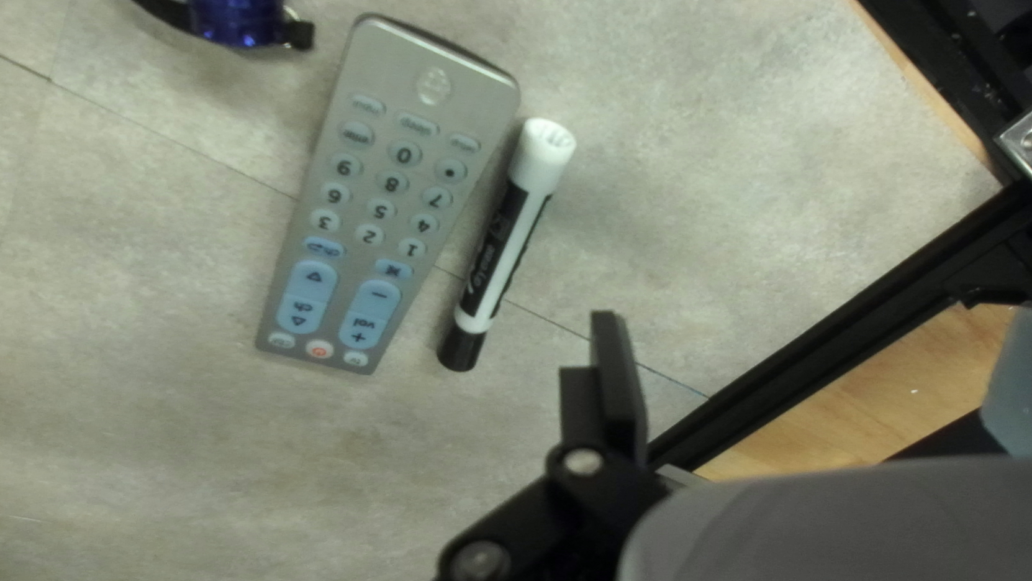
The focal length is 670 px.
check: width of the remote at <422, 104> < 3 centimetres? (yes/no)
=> no
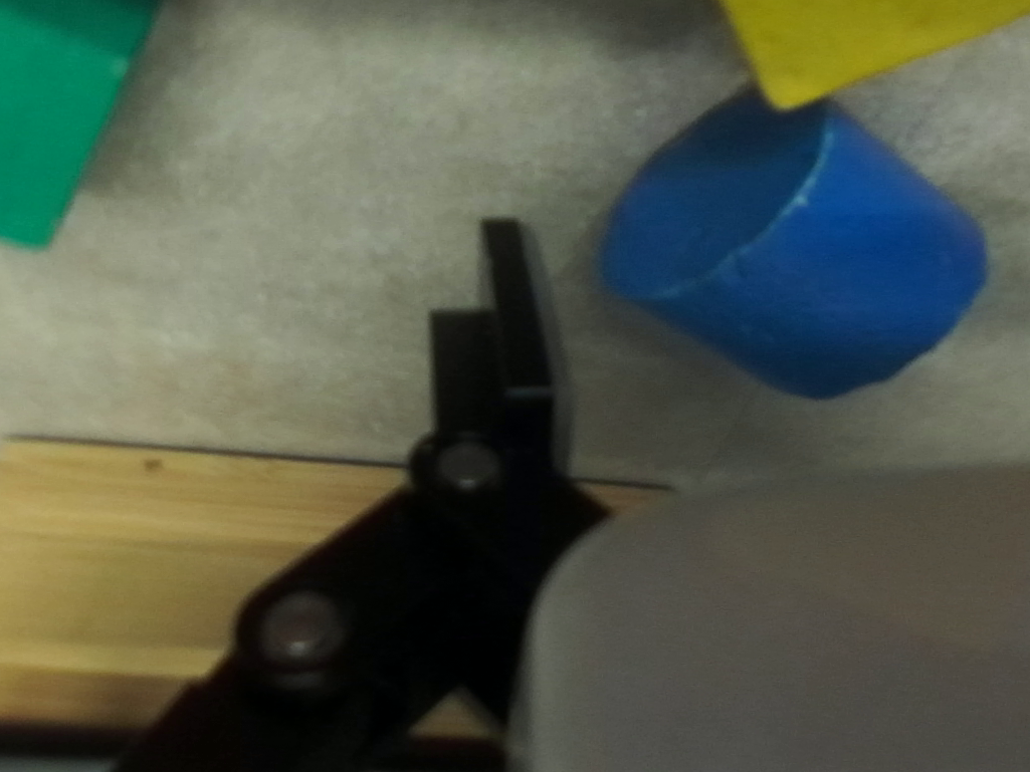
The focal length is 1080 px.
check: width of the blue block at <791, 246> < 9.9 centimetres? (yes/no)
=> yes
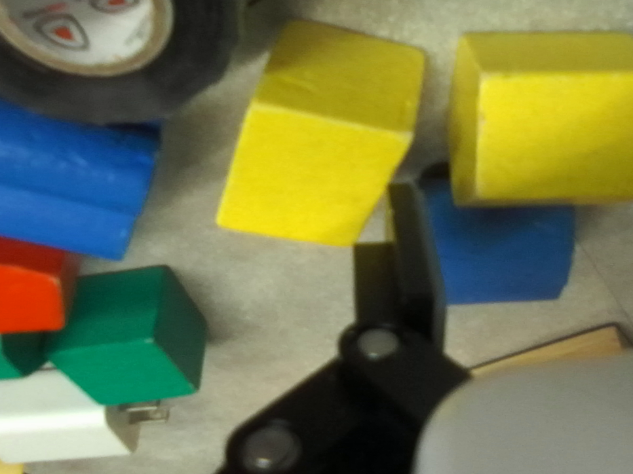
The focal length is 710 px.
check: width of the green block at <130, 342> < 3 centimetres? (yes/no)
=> no
